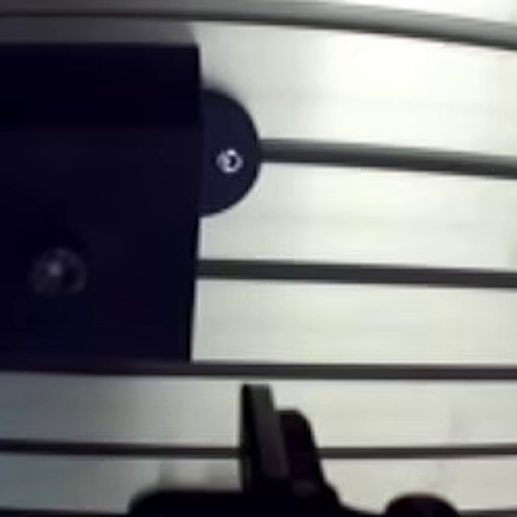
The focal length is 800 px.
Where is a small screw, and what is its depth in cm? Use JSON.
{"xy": [59, 265], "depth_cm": 20.9}
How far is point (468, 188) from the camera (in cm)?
28.1
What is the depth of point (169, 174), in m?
0.202
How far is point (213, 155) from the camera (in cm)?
26.1
